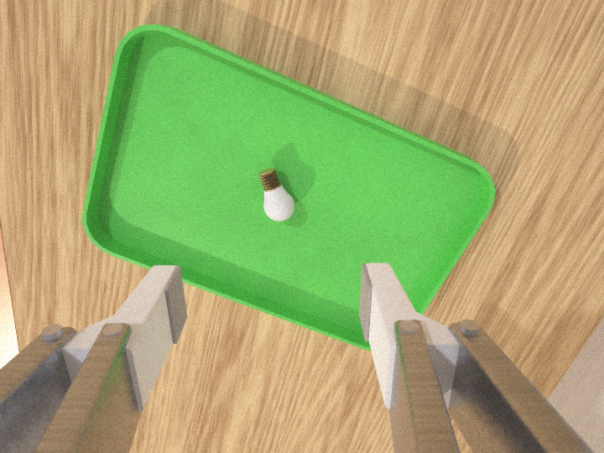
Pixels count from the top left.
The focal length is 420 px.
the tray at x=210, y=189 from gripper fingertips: 16.0 cm
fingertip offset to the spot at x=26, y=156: Left: 17.8 cm / up: 0.8 cm / forward: 16.1 cm
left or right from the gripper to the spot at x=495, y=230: Right
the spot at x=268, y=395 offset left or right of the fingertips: Left: 1.8 cm
